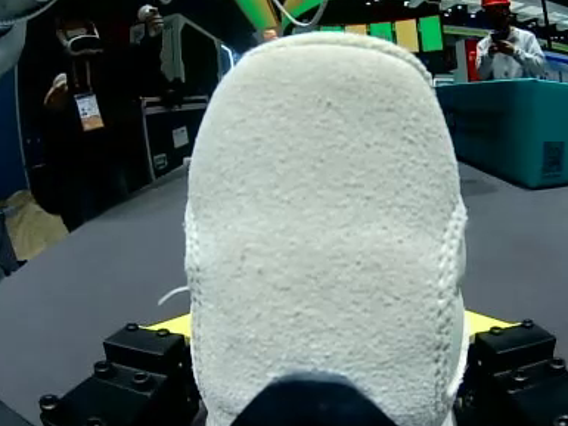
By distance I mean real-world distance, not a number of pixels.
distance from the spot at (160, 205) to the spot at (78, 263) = 18.5 centimeters
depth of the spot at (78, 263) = 27.2 centimeters
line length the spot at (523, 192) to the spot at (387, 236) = 37.0 centimeters
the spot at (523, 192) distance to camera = 29.9 centimeters
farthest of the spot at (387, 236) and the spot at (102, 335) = the spot at (102, 335)
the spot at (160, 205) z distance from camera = 44.3 centimeters
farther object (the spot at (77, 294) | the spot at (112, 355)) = the spot at (77, 294)
